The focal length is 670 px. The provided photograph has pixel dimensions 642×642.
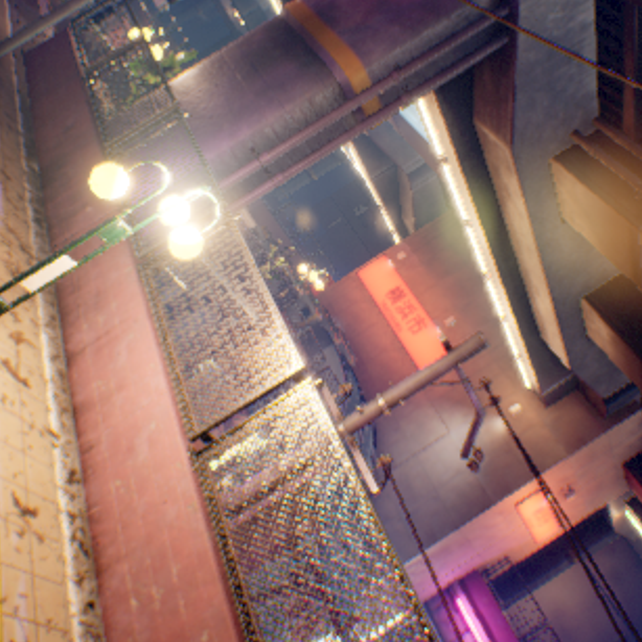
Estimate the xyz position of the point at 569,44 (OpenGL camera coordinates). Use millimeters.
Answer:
(4557, 5055, -11453)

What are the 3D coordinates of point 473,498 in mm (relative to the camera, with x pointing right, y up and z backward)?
(5295, -5881, -24046)

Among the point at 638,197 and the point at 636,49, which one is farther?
the point at 638,197

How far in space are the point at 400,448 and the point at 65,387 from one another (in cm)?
2030

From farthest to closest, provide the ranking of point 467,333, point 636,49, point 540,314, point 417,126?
1. point 467,333
2. point 417,126
3. point 540,314
4. point 636,49

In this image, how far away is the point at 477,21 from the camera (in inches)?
425

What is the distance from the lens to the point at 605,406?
23.0 m

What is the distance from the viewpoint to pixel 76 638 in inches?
205

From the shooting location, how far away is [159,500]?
19.2 feet

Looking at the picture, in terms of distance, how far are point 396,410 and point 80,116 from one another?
19.2 metres

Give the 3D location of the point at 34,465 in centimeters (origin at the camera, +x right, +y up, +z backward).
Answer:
(-233, -112, -579)

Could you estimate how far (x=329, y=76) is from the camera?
10973 millimetres

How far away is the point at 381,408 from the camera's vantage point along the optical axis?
7904 mm

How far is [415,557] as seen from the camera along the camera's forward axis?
2405 centimetres

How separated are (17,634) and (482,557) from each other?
962 inches

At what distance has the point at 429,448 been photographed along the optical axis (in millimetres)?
25552

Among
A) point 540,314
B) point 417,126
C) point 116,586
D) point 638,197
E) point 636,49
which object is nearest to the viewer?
point 116,586

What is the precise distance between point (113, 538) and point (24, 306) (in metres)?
2.64

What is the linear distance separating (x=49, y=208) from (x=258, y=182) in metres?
3.98

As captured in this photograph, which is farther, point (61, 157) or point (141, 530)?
point (61, 157)

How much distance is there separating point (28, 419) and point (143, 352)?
1212 mm

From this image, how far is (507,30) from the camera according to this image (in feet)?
36.3

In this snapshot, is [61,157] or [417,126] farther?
[417,126]
